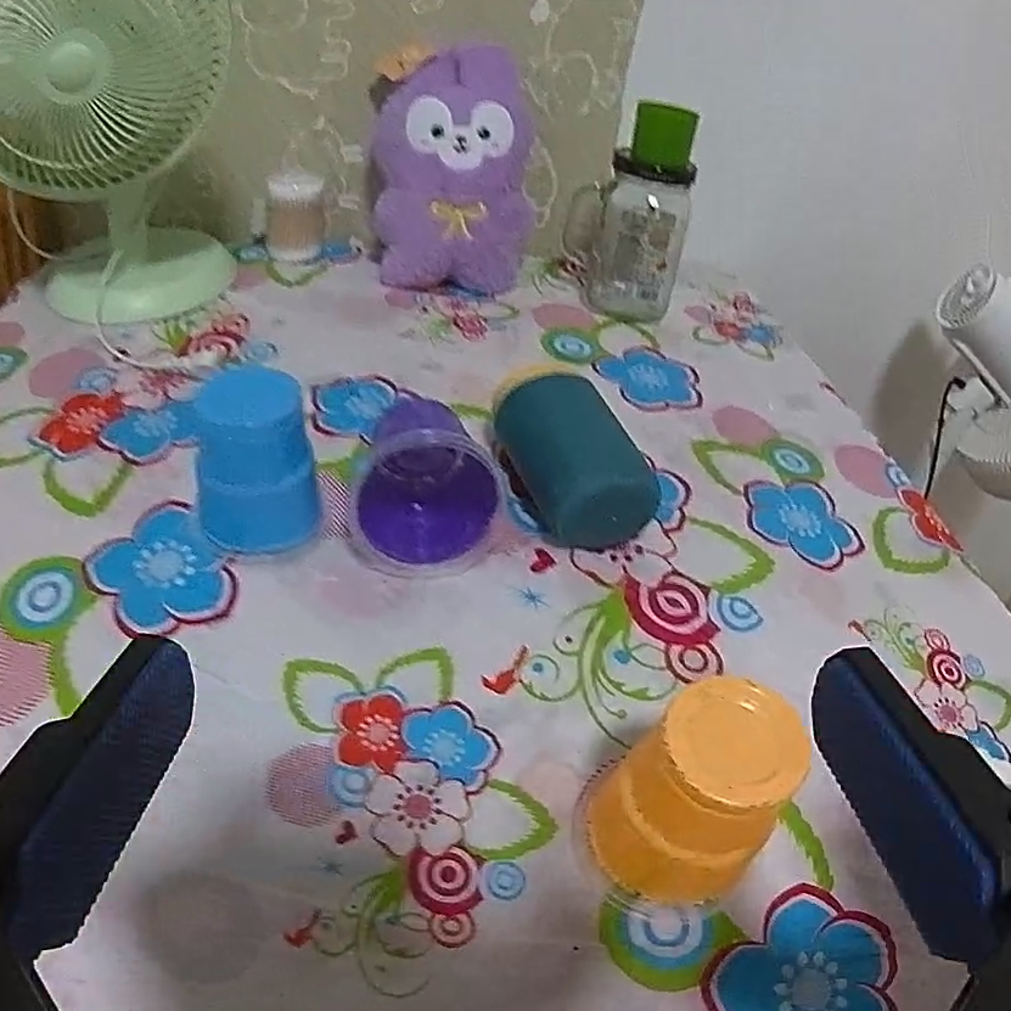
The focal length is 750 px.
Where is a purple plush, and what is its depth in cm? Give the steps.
Pixel: (453, 140)
Opposite edges: (378, 169), (524, 169)
Size in the image = 524 - 378 = 146 px
True size ~ 12.7 cm
Distance from the camera = focal length * true size / size in the image = 750 * 12.7 / 146 = 65.2 cm
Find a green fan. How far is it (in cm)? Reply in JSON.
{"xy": [88, 31], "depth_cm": 38.1}
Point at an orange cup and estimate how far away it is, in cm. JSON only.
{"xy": [683, 815], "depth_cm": 21.1}
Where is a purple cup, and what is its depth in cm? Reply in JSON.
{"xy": [426, 487], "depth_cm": 41.2}
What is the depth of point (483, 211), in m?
0.62
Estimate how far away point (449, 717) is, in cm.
30.5
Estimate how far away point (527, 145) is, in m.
0.63
